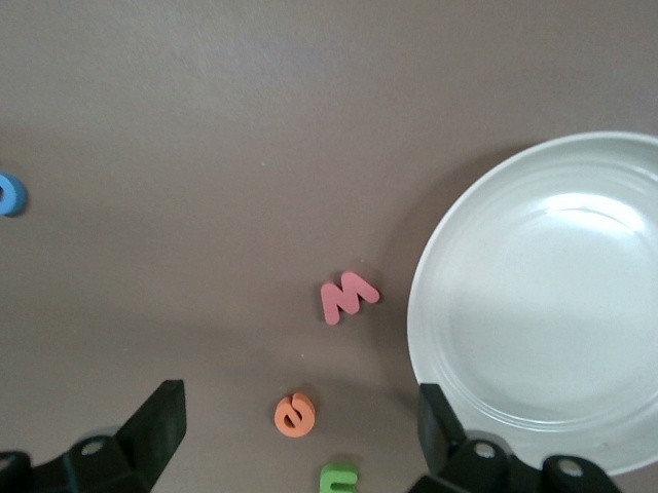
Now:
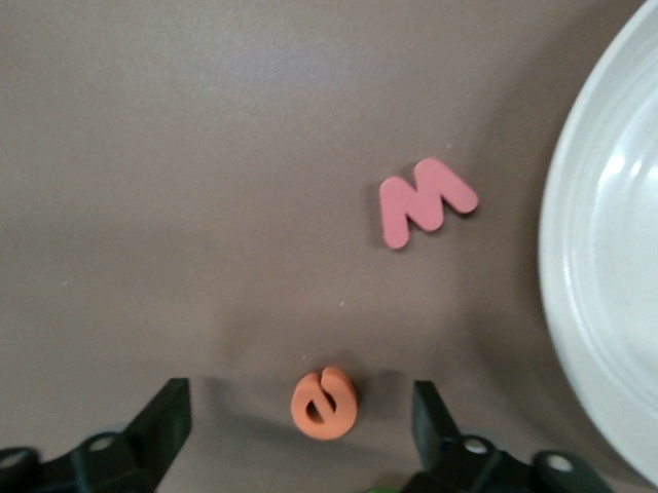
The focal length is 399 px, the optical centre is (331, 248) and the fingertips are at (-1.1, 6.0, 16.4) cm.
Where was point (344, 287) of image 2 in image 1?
[303, 345]
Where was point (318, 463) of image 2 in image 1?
[292, 450]
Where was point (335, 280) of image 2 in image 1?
[297, 342]
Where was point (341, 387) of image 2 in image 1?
[305, 406]
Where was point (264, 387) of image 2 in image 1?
[257, 406]
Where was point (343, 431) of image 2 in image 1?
[307, 432]
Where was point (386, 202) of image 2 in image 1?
[324, 298]
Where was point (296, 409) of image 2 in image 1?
[277, 419]
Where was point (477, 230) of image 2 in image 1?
[381, 311]
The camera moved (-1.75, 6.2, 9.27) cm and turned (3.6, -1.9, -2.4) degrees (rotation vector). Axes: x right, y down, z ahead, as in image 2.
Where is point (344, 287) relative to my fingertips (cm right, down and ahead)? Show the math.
In image 1: (303, 345)
Lens distortion: small
Without the rotation = (303, 345) rotated by (-3.6, 1.9, 2.4) degrees = (311, 371)
Parallax in y = 371 - 287 = 84 px
Pixels from centre = 371 - 248 = 123 px
Depth = (focal length · move down - pixels from centre · move ahead) / parallax = (399 · 6.2 - 123 · 9.27) / 84 = (2473.8 - 1140.21) / 84 = 1333.59 / 84 = 15.9 cm
Right of the camera = (x - centre x) · depth / focal length = (344 - 331) · 15.9 / 399 = 0.5 cm
Down from the camera = (y - centre y) · depth / focal length = (287 - 248) · 15.9 / 399 = 1.6 cm
From the fingertips = (right, down, depth) - fingertips = (0.5, 1.6, 15.9) - (-1.1, 6.0, 16.4) = (1.6, -4.4, -0.5) cm
Between the fingers? no
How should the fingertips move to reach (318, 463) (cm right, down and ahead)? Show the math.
In image 1: (292, 450)
Lens distortion: small
Without the rotation = (292, 450) rotated by (-3.6, 1.9, 2.4) degrees = (295, 480)
Parallax in x = 295 - 318 = -23 px
Pixels from centre = 295 - 331 = -36 px
Depth = (focal length · move right - pixels from centre · move ahead) / parallax = (399 · (-1.75) - (-36) · 9.27) / (-23) = (-698.25 - (-333.72)) / (-23) = -364.53 / (-23) = 15.8 cm
Right of the camera = (x - centre x) · depth / focal length = (318 - 331) · 15.8 / 399 = -0.5 cm
Down from the camera = (y - centre y) · depth / focal length = (463 - 248) · 15.8 / 399 = 8.5 cm
From the fingertips = (right, down, depth) - fingertips = (-0.5, 8.5, 15.8) - (-1.1, 6.0, 16.4) = (0.6, 2.5, -0.6) cm
Between the fingers? no
